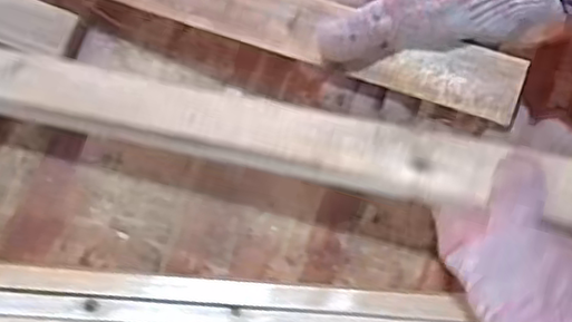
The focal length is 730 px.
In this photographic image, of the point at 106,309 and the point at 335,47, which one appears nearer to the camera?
the point at 335,47

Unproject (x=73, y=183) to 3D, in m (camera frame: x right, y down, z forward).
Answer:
(-0.153, 0.015, 0.538)

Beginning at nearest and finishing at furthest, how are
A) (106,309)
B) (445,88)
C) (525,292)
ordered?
(525,292)
(445,88)
(106,309)

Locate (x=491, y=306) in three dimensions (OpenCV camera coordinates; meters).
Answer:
(0.111, 0.079, 0.390)

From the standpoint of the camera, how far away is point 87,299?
492 millimetres

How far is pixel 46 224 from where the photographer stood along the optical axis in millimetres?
535

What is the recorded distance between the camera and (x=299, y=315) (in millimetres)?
486

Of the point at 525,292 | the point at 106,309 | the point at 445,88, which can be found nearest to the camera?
the point at 525,292

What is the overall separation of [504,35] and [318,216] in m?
0.19

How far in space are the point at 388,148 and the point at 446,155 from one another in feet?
0.11

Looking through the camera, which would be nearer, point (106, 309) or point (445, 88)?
point (445, 88)

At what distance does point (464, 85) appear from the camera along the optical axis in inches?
16.56

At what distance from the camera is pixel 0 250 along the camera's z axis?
0.53 m

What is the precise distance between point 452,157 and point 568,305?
0.336 feet

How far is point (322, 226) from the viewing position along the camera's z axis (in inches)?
20.84

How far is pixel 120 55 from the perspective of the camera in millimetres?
549

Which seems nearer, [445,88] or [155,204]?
[445,88]

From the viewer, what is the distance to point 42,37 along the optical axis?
528 mm

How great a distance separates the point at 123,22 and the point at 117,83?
0.350ft

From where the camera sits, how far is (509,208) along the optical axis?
15.10 inches

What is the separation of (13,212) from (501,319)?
347mm

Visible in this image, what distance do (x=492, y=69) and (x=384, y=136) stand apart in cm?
7.5

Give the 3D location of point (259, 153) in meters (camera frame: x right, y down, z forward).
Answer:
(-0.015, -0.005, 0.437)
